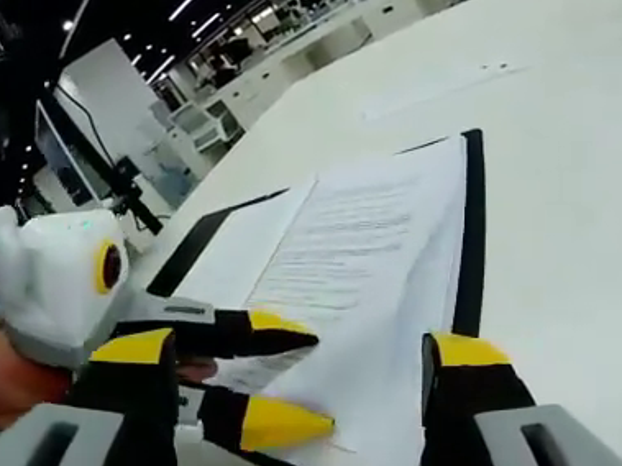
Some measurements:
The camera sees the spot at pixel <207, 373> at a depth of 22cm.
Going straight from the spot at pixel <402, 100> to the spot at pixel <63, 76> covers 492cm.
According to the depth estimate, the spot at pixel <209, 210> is 62cm from the camera.
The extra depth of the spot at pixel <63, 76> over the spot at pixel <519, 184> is 321cm.
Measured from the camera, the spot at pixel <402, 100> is 47cm away.
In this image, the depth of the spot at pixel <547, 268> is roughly 17cm.
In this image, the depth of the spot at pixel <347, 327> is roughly 22cm.
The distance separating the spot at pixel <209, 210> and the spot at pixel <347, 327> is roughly 46cm.
